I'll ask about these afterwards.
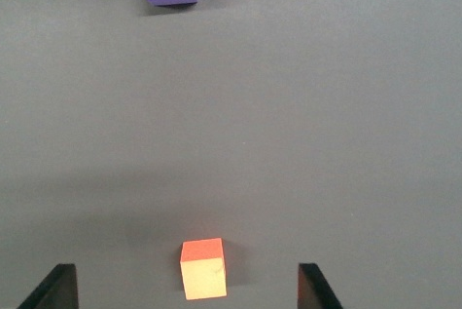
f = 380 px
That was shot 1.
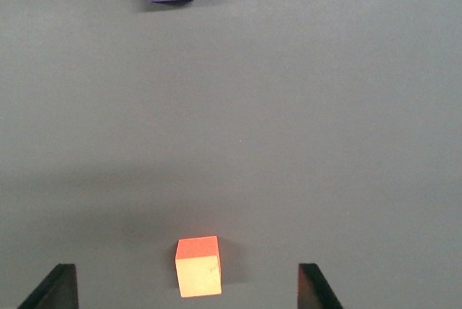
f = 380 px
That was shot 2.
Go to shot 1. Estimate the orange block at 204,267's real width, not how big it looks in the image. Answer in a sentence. The orange block at 204,267 is approximately 0.06 metres in width.
